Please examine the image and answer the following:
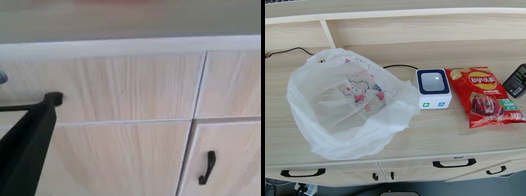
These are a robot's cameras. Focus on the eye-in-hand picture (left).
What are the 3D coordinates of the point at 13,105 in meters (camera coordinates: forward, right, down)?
(0.354, -0.138, 0.010)

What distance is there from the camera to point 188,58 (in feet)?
0.987

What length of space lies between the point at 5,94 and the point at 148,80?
162 millimetres

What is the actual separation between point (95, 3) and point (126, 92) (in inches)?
4.07

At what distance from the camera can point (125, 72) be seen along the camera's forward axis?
0.314 m

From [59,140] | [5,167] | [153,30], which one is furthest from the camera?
[59,140]

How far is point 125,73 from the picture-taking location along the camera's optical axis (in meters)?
0.315

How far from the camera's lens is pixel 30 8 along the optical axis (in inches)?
11.43

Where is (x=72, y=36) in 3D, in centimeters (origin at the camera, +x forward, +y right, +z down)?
(27.7, -5.3, -5.6)

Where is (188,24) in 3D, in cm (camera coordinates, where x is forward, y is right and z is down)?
(28.1, 5.6, -6.9)

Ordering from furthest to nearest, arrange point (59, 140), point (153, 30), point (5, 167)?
point (59, 140) → point (153, 30) → point (5, 167)

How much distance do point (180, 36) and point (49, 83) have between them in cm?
14.8

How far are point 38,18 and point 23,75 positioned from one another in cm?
6.3

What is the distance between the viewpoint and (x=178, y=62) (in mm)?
305

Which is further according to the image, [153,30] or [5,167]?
[153,30]

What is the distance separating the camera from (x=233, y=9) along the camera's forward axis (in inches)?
11.39

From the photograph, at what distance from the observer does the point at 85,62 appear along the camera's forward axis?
0.981 feet

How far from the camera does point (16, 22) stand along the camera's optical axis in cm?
28.3

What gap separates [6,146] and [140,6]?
0.753 feet

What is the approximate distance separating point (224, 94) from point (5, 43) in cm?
24.6

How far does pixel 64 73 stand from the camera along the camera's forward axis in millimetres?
312

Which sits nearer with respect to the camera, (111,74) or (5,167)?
(5,167)

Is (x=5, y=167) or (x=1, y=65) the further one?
(x=1, y=65)
